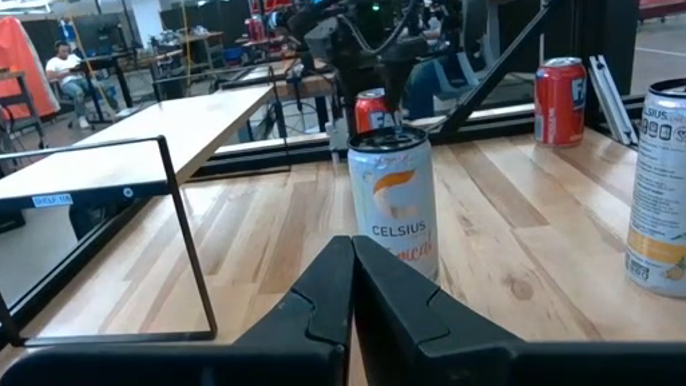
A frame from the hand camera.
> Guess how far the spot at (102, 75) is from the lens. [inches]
152.9 inches
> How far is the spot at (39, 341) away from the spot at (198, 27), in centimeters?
392.5 centimeters
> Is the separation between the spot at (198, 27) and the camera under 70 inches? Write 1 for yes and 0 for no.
0
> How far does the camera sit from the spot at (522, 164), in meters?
0.625 meters
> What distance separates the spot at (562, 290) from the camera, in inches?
14.6 inches
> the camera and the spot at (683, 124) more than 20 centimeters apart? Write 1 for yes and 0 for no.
1
